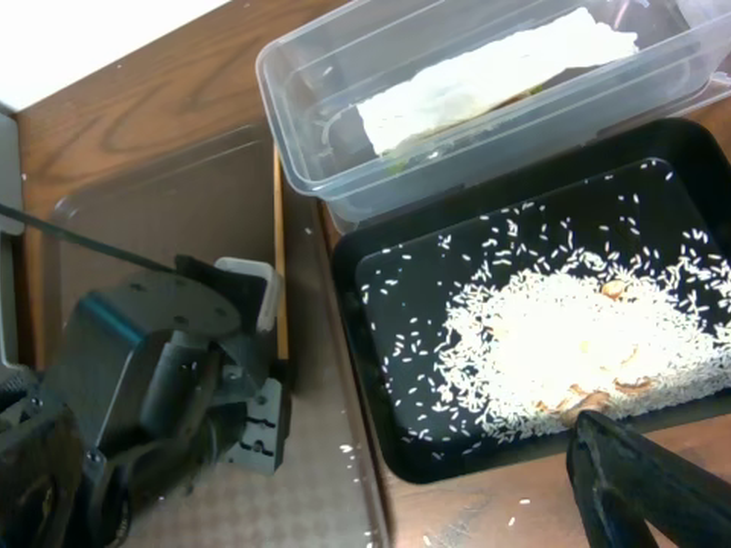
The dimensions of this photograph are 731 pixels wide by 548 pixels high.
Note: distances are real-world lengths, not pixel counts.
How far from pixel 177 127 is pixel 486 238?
0.331 metres

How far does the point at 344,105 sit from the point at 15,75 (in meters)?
0.389

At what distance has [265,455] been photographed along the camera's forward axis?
1.003ft

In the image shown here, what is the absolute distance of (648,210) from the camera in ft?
1.230

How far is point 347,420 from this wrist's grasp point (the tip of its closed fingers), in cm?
30.2

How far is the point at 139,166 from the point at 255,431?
12.92 inches

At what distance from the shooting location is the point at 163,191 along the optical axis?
0.480m

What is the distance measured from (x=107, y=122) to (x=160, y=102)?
0.069 m

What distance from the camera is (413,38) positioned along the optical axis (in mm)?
409

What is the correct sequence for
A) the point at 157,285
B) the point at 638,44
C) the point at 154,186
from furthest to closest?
1. the point at 154,186
2. the point at 638,44
3. the point at 157,285

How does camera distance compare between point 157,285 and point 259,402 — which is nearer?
point 157,285

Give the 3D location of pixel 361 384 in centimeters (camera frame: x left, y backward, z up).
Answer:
(0.4, -37.4, -8.3)

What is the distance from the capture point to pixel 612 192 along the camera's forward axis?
0.384 m

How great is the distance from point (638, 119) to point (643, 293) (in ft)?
0.417

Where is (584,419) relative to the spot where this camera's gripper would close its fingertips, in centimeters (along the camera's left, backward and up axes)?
(-5.0, -0.1, 0.8)

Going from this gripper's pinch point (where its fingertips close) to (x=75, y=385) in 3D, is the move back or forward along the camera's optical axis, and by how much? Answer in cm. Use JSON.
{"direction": "forward", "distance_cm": 9.3}

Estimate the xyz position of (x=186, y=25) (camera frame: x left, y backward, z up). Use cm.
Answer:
(19.9, -52.8, 27.7)

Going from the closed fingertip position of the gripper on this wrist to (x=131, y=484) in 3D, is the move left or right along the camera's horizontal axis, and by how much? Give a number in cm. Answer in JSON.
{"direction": "left", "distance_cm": 9.1}

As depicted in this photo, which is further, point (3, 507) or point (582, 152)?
point (582, 152)

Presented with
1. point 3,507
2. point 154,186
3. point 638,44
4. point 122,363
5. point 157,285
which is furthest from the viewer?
point 154,186

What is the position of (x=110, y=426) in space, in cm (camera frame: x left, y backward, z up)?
(10.1, -18.6, -6.0)

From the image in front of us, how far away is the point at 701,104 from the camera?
0.378m

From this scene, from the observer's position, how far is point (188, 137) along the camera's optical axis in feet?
1.607

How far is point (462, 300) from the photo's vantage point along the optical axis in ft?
1.274

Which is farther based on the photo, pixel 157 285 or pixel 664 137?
pixel 664 137

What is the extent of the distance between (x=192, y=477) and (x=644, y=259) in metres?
0.330

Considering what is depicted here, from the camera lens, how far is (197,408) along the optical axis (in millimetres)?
219
